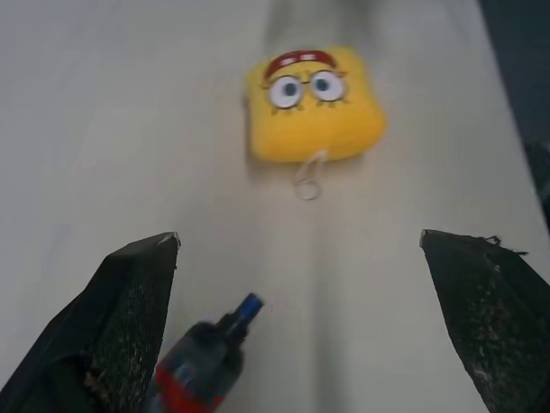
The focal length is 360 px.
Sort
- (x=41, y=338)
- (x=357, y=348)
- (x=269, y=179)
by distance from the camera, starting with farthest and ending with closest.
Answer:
(x=269, y=179) > (x=357, y=348) > (x=41, y=338)

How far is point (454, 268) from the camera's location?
0.281ft

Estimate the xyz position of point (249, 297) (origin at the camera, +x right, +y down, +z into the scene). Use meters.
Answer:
(-0.016, 0.055, 0.215)

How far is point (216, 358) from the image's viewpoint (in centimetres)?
17.5

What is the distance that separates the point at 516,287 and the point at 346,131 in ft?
0.570

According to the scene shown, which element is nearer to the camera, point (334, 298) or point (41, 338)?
point (41, 338)

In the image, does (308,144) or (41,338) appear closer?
(41,338)

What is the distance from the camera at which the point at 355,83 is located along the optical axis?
0.239 meters

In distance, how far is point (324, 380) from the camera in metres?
0.197

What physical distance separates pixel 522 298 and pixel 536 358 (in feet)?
0.033

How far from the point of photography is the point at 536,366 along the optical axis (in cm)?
6.1

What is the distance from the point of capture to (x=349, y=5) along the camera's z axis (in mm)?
362

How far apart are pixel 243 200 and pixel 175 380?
124mm

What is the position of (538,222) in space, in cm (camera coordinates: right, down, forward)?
(18.3, 1.1, 24.5)

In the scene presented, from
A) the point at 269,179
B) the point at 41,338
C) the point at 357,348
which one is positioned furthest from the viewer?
the point at 269,179

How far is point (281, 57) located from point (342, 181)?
0.098 m

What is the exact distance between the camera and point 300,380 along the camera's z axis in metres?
0.197

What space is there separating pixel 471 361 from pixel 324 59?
213 mm

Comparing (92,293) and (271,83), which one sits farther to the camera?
(271,83)

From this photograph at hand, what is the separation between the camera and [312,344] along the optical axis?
20.6 cm

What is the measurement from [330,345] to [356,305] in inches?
1.14

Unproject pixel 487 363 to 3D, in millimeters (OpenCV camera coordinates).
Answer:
(44, 33, 73)

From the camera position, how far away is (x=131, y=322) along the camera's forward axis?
0.225 ft
